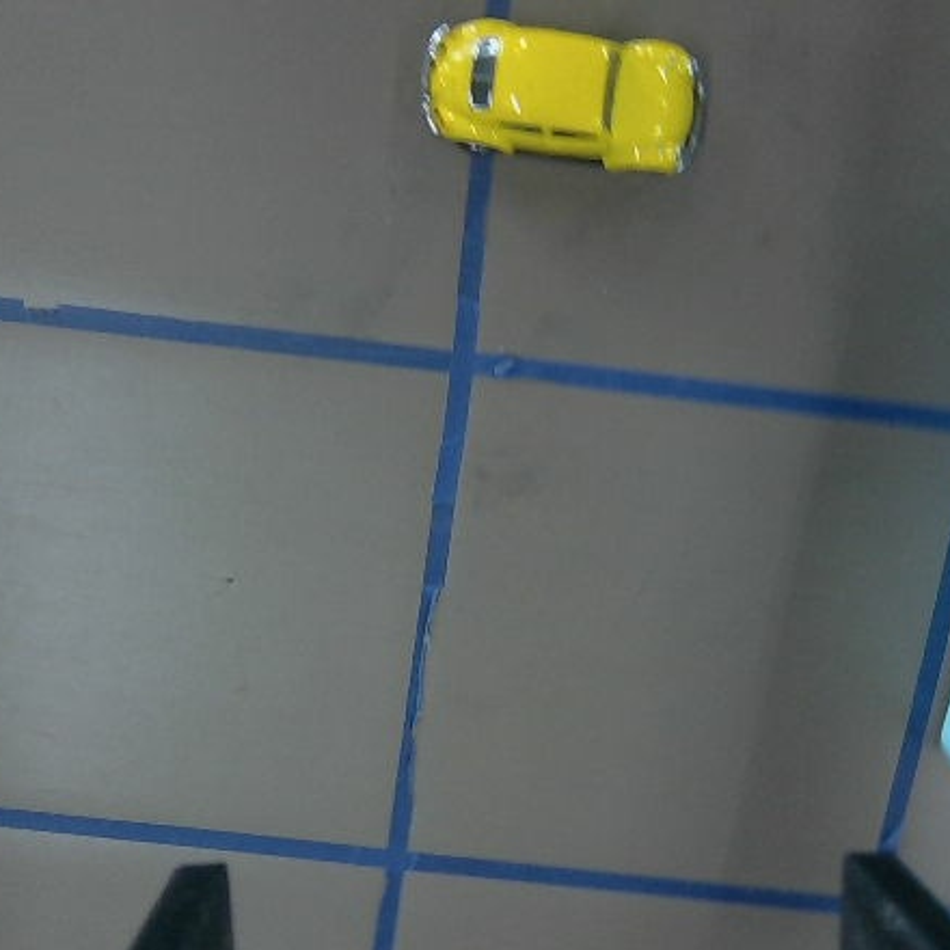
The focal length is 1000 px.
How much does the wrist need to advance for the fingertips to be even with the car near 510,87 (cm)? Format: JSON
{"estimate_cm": 25.2}

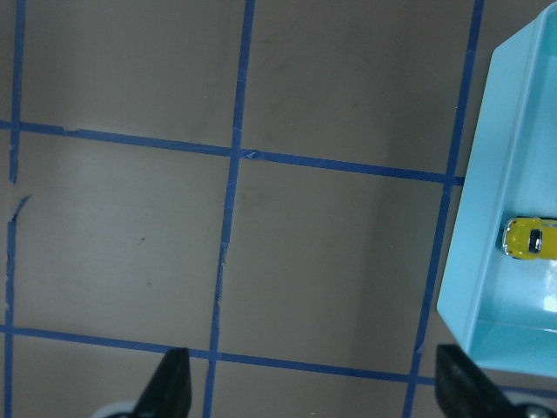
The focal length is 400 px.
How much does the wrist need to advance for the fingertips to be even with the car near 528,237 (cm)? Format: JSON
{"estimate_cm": 26.2}

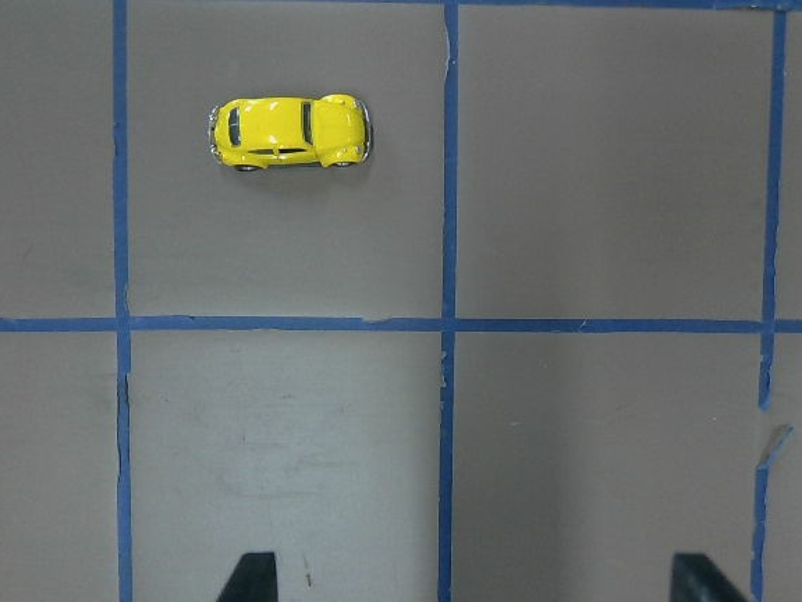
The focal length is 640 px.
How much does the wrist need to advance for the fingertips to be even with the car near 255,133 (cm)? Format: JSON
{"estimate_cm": 29.7}

